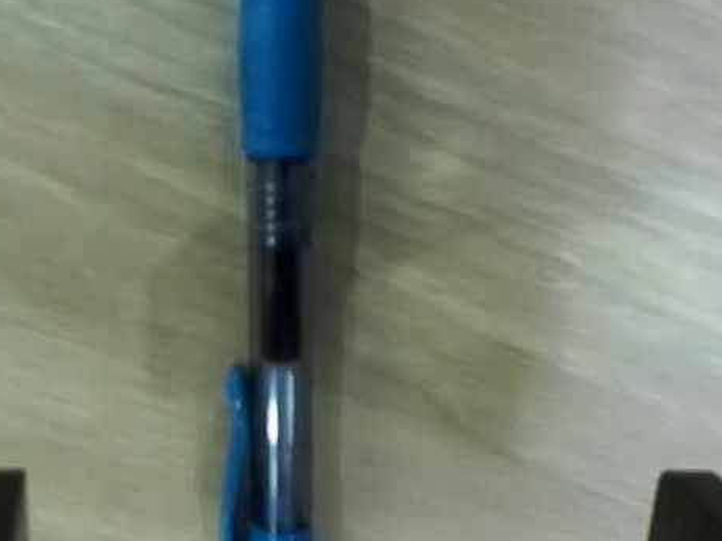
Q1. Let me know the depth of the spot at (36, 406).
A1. The range from the camera to the spot at (36, 406) is 17.9 centimeters.

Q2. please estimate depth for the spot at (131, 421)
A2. From the lens, the spot at (131, 421) is about 18.3 centimeters away.

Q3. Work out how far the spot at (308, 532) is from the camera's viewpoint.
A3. The camera sees the spot at (308, 532) at a depth of 18.7 centimeters.

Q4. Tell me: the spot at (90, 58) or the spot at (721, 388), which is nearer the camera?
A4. Between the spot at (90, 58) and the spot at (721, 388), the one closer to the camera is the spot at (90, 58).

